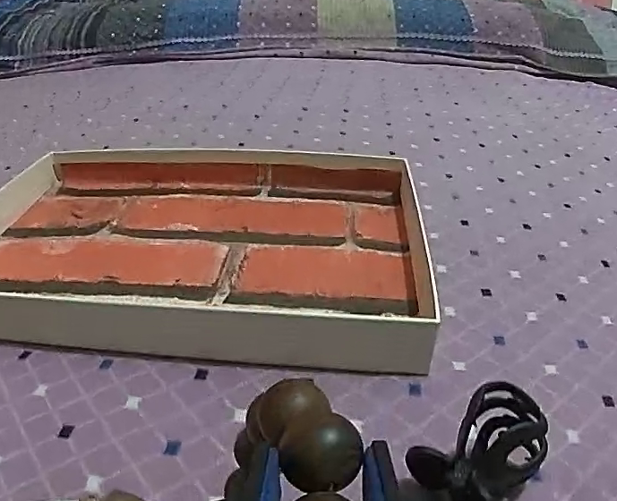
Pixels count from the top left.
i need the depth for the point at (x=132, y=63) 112 cm.
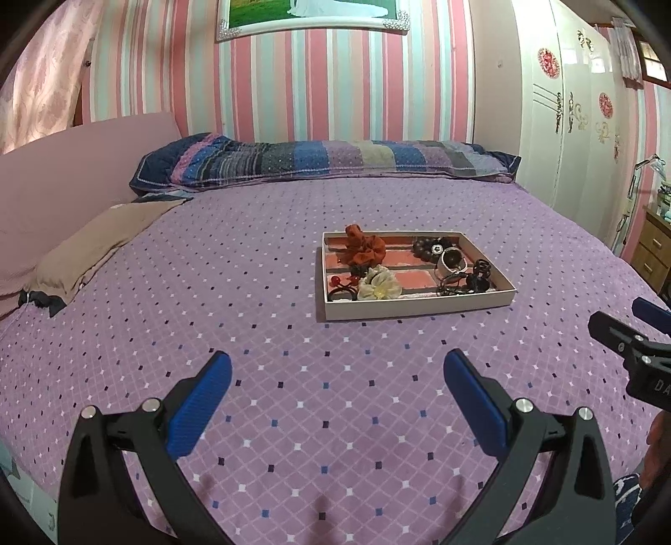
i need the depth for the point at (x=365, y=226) 66 cm.
